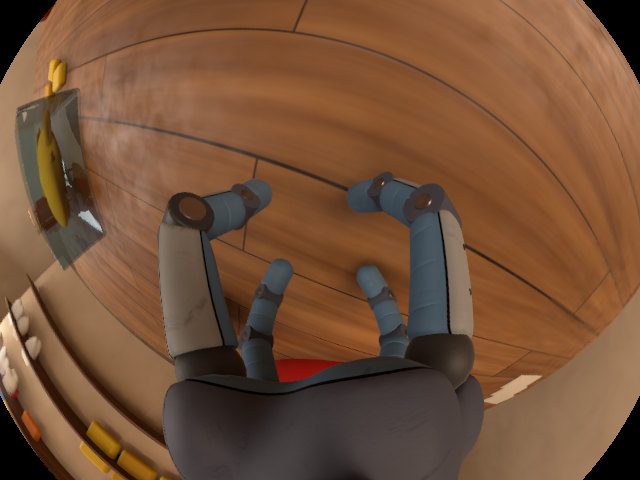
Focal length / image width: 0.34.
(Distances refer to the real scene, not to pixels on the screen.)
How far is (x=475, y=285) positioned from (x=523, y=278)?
0.187ft

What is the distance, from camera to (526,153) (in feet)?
0.289

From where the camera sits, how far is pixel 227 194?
0.083 meters

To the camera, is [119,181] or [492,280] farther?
[119,181]

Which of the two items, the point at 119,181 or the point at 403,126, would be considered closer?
the point at 403,126

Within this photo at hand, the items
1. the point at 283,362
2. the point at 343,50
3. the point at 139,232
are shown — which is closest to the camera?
the point at 343,50

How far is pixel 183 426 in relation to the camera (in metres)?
0.022

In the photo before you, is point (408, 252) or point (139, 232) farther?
point (139, 232)

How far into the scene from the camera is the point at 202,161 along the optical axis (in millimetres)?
148

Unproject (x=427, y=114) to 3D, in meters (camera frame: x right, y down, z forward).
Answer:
(0.063, -0.073, 0.099)

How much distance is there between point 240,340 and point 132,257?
0.315m

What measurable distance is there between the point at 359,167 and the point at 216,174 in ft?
0.362

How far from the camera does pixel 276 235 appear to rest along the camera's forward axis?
171 mm

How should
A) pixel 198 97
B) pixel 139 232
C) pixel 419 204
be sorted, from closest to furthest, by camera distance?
pixel 419 204 < pixel 198 97 < pixel 139 232

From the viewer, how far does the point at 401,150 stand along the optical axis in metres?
0.115

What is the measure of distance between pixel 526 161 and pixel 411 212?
120mm

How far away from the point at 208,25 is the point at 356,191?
0.550ft

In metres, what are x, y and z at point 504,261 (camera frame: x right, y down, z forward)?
(0.156, 0.018, 0.133)

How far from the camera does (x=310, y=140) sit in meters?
0.125

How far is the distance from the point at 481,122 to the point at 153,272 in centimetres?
42.7

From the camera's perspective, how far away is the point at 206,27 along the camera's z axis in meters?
0.085

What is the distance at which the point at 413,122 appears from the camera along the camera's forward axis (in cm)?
10.4

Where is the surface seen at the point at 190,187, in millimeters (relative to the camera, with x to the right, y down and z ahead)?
(-116, -47, 164)
